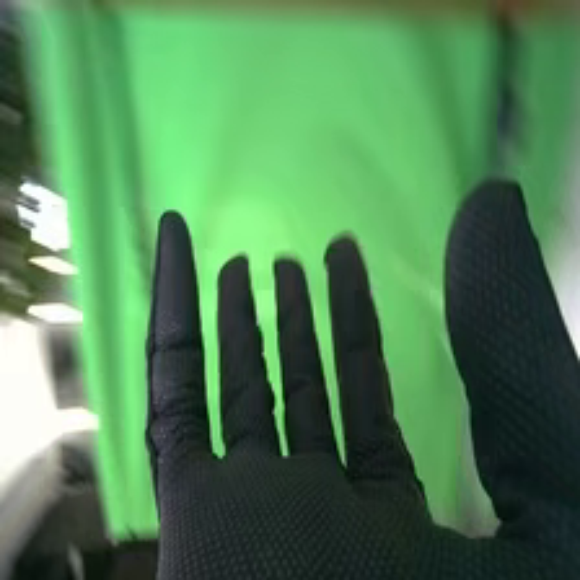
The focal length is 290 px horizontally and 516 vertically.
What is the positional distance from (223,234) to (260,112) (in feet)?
0.932

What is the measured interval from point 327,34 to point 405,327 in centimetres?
73.4

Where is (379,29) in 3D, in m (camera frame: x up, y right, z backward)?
(0.534, 0.317, -1.068)

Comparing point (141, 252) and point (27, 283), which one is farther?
point (27, 283)

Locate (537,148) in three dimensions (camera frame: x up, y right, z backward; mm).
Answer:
(305, 953, -1130)

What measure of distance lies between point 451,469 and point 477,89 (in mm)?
923

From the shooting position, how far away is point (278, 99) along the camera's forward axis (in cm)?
106.3

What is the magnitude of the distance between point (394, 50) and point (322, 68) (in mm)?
276

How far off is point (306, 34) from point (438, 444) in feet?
3.695

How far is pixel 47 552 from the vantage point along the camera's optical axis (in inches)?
92.37

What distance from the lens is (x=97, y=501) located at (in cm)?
251.7

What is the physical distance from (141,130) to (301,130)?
0.576 m

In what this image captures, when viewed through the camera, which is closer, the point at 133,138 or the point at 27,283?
the point at 133,138

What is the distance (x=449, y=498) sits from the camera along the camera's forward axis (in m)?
1.354

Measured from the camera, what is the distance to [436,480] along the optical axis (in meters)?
1.345

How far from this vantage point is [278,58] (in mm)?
1041

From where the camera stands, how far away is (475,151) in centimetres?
113.4

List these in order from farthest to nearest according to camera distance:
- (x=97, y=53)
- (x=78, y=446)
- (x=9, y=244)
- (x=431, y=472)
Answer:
(x=78, y=446), (x=9, y=244), (x=431, y=472), (x=97, y=53)

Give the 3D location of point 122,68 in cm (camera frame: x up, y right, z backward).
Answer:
(43.0, -59.2, -101.0)

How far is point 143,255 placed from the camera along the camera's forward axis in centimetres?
110.1

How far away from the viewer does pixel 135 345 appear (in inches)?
45.14

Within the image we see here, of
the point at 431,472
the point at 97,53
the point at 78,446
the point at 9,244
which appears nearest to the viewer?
the point at 97,53

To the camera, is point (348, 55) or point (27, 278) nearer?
point (348, 55)
